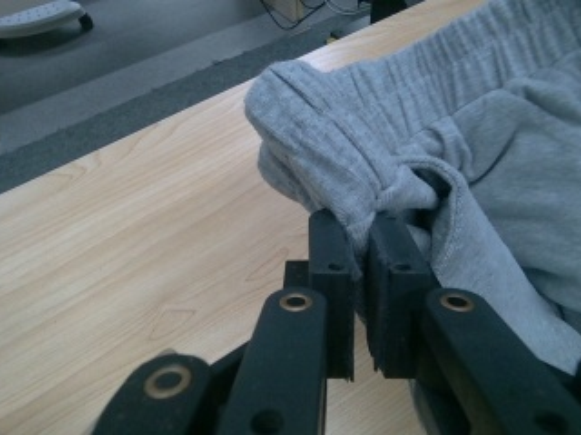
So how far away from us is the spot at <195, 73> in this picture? The camera is 141.7 cm from the spot at <195, 73>.
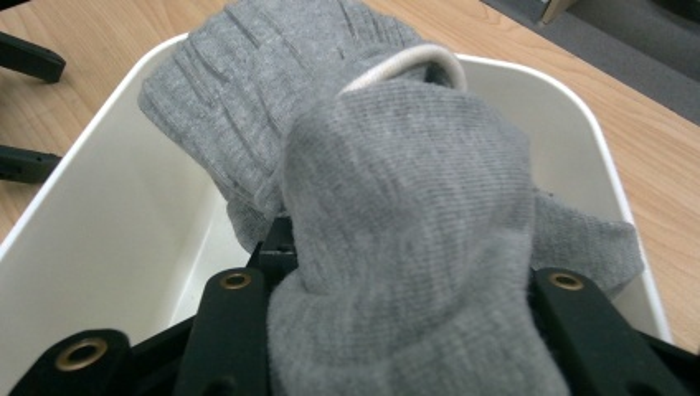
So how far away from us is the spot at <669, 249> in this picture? The camera is 22.4 cm from the spot at <669, 249>.
